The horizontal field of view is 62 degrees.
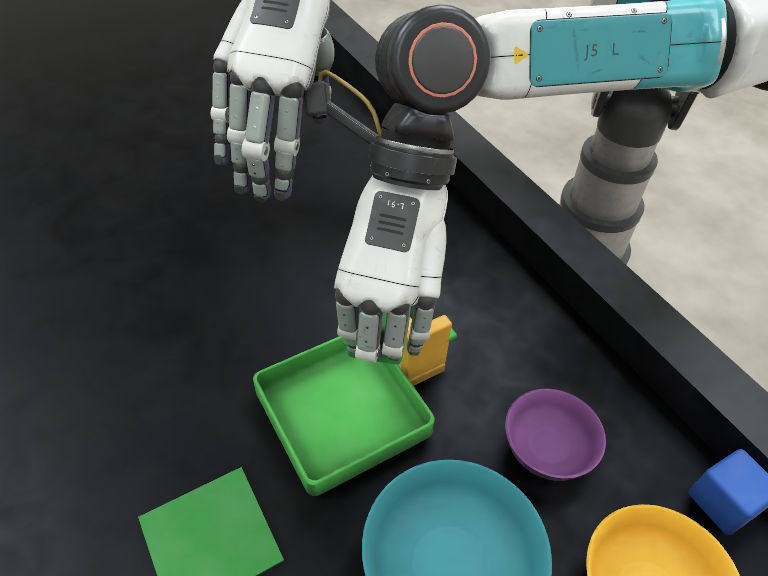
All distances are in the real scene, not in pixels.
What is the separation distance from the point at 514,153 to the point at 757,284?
87.1 cm

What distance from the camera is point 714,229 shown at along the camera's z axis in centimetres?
201.7

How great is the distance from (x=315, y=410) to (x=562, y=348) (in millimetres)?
287

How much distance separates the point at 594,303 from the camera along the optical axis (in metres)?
0.729

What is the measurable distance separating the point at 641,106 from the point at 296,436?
0.695 metres

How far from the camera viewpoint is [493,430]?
25.83 inches

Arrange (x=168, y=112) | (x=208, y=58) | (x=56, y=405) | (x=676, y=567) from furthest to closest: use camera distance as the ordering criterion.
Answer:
(x=208, y=58)
(x=168, y=112)
(x=56, y=405)
(x=676, y=567)

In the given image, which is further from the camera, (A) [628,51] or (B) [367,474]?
(B) [367,474]

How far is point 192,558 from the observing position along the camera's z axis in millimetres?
562

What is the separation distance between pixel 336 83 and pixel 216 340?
1.808ft

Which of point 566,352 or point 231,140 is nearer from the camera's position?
point 231,140

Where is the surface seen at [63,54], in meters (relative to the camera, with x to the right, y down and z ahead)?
(-0.560, -0.408, 1.118)

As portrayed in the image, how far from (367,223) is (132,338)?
0.383 metres

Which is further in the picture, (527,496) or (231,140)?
(527,496)

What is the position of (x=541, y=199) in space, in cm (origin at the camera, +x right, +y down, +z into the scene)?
(20.2, -11.3, 82.0)

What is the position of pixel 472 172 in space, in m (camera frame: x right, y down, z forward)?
(0.118, -0.154, 0.854)

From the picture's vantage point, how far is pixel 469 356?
2.350ft

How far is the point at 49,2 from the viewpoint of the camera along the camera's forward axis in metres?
1.244

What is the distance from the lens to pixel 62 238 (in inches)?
32.33

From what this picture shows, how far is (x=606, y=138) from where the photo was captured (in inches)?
39.53

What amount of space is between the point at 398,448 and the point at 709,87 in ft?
1.350

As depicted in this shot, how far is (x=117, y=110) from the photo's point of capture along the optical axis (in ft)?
3.318

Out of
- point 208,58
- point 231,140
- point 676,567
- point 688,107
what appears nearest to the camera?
point 231,140
